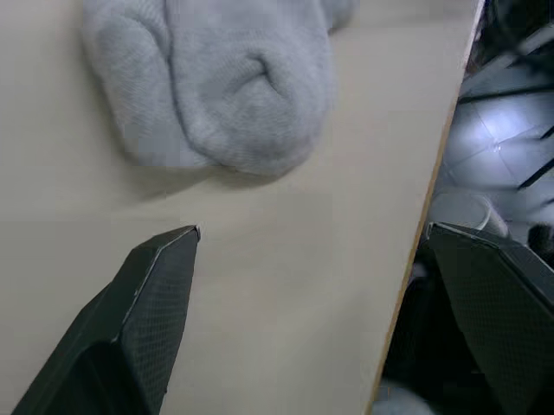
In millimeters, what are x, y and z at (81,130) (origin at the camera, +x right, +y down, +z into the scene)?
(-62, -24, 106)

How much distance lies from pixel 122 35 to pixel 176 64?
0.70 inches

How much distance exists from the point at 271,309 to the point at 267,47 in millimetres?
92

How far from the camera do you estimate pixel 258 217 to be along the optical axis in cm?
12.2

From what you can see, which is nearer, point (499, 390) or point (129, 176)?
point (499, 390)

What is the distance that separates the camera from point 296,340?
0.375 feet

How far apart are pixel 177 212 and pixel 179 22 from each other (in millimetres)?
67

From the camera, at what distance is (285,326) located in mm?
114

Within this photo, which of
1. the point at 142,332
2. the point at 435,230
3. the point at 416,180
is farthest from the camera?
the point at 416,180

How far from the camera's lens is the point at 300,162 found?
0.441 ft

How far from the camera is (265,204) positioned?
0.124m

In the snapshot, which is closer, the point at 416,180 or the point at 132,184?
the point at 132,184

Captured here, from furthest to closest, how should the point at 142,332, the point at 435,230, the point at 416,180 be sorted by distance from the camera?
1. the point at 416,180
2. the point at 435,230
3. the point at 142,332

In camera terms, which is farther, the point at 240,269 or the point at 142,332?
the point at 240,269

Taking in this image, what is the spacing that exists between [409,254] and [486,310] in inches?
3.00

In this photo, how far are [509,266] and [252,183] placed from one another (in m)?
0.082

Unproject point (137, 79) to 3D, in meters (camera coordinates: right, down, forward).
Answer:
(-0.045, -0.041, 0.108)

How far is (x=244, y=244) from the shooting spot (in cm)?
11.8

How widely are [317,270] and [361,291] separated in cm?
2.1

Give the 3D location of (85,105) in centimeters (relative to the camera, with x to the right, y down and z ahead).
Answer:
(-6.2, -3.3, 10.8)

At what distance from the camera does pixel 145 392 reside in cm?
6.1

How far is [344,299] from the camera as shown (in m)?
0.127

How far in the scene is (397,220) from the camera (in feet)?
0.493
